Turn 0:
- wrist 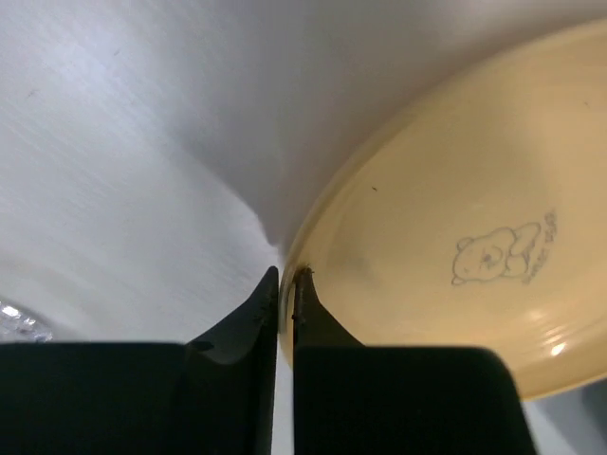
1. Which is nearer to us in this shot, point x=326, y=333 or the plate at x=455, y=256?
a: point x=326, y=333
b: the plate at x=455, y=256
a
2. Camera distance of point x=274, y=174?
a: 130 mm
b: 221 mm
a
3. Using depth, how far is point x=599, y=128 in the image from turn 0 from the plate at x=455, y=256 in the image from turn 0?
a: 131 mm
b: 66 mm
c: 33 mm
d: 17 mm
b
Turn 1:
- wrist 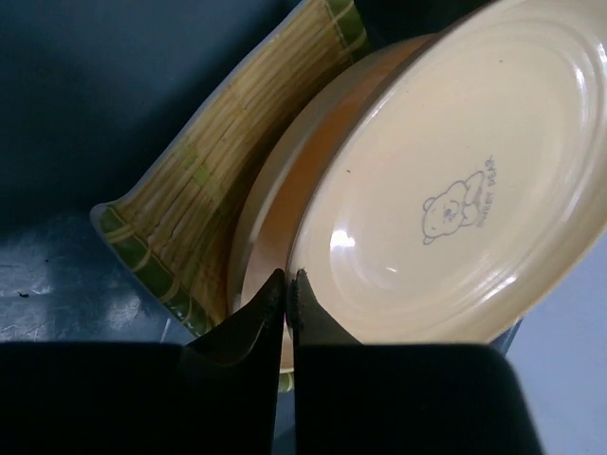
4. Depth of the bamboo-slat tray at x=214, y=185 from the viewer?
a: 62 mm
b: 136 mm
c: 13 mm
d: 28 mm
b
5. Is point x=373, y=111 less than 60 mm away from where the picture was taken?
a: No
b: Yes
a
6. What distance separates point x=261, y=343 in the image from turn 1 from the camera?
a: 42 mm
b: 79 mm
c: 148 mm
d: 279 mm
b
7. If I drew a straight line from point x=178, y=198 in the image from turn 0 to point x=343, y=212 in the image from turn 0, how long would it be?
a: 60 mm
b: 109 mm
a
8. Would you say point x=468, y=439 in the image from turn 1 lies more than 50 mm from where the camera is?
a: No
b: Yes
a
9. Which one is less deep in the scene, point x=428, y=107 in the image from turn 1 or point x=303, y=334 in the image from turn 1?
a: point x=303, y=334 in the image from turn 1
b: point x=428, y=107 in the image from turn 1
a
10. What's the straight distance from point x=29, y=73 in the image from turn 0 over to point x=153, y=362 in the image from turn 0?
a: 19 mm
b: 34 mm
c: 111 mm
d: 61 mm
c
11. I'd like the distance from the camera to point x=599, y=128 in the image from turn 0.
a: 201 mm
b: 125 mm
b
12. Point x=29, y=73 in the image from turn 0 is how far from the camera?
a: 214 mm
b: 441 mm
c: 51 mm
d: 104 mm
d
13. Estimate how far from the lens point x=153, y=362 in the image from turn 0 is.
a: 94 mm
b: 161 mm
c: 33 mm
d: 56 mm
c
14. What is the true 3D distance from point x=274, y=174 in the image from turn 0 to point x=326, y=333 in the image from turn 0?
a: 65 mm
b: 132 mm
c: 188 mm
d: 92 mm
a
